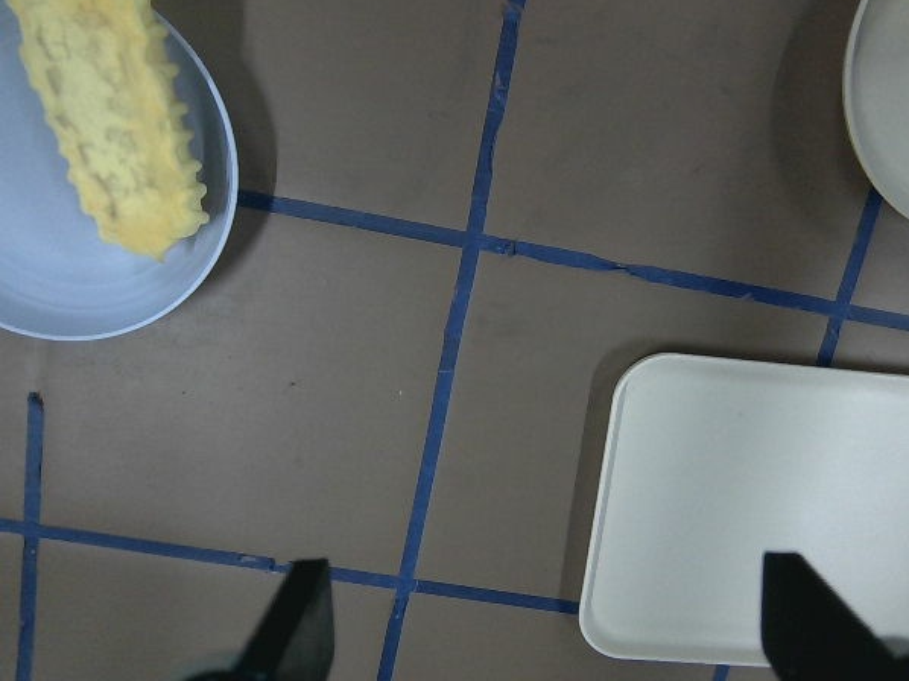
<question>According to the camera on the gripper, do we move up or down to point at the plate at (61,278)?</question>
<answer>Up.</answer>
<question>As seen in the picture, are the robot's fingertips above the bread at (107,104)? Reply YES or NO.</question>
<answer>NO.</answer>
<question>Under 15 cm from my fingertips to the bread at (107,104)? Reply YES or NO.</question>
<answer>NO.</answer>
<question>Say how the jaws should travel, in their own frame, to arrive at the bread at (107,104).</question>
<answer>Left by 19.9 cm, then up by 14.0 cm, then forward by 20.0 cm.</answer>
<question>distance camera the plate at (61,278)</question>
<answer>41.7 cm.</answer>
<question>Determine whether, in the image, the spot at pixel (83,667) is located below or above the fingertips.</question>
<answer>Below.</answer>
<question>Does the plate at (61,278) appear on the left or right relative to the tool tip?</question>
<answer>Left.</answer>
